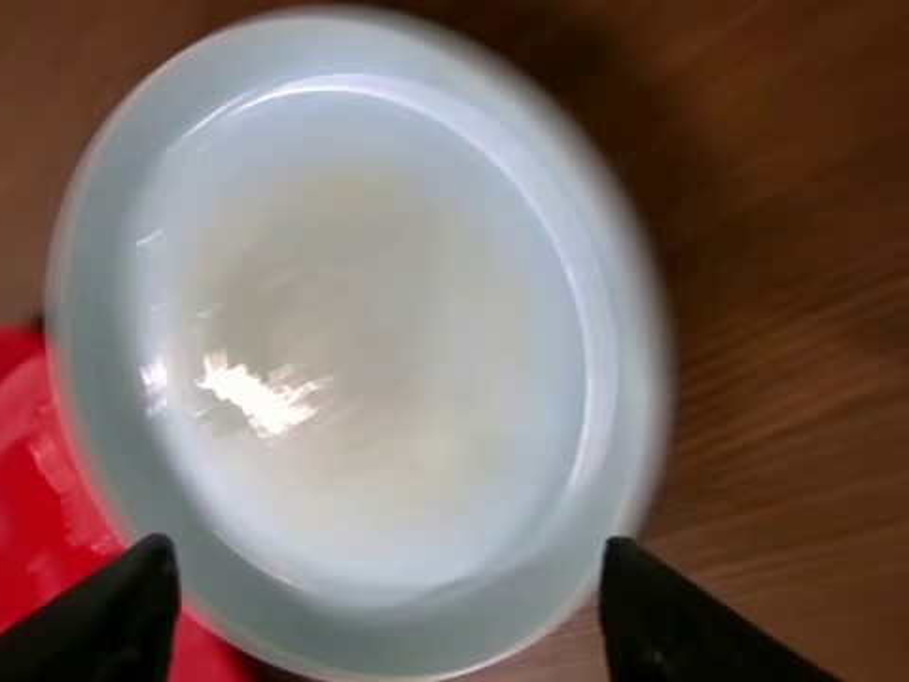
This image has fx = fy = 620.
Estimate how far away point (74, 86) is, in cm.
22.3
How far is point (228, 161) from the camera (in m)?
0.18
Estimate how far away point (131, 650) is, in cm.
8.0
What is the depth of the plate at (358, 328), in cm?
16.4
